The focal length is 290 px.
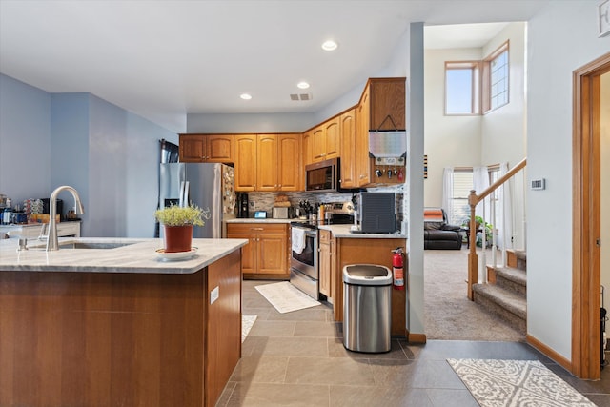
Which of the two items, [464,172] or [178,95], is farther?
[464,172]

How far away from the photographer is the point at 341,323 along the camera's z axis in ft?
9.68

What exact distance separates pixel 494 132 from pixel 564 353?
287 inches

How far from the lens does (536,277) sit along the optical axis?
7.89 feet

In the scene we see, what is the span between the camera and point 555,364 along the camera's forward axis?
7.15ft

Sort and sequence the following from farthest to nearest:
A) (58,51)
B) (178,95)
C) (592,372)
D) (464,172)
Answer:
(464,172) > (178,95) > (58,51) > (592,372)

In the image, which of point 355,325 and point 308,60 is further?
point 308,60

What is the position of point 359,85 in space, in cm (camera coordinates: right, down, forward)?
(74, -159, 391)

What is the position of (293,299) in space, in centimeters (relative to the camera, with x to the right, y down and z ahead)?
(-15, 121, 365)

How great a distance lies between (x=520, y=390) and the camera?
1882mm

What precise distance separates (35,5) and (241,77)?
6.30ft

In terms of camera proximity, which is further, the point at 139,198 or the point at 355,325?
the point at 139,198

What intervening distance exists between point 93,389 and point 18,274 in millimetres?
751

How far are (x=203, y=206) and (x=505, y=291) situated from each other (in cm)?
408

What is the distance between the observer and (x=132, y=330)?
1571mm

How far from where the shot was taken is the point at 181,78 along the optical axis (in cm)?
371

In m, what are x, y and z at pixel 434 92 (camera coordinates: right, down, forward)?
(3.86, -3.31, 8.70)

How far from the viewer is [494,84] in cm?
809

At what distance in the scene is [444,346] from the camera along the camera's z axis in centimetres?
247

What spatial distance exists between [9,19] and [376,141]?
133 inches

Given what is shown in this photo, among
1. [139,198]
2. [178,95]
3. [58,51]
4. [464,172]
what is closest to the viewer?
[58,51]

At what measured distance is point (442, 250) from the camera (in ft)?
24.2

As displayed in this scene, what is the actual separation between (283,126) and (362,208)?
2.83 meters
